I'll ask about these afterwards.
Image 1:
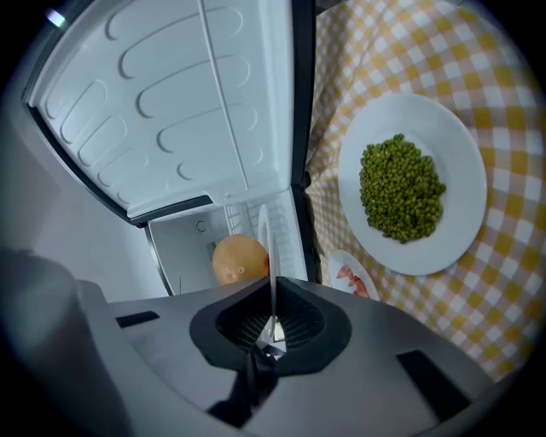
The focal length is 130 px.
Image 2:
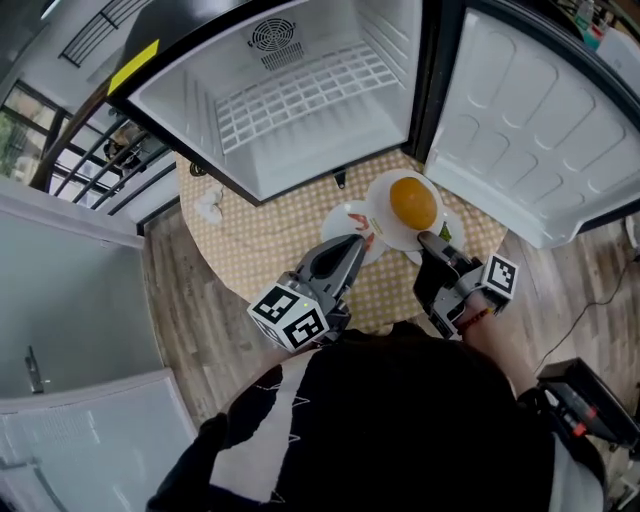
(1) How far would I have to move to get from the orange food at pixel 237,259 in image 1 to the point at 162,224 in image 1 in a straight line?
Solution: 381 millimetres
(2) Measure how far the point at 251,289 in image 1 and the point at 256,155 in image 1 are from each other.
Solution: 186 millimetres
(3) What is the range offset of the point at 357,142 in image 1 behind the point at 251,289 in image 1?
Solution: 24 millimetres
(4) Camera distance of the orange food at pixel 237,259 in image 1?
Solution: 111 millimetres
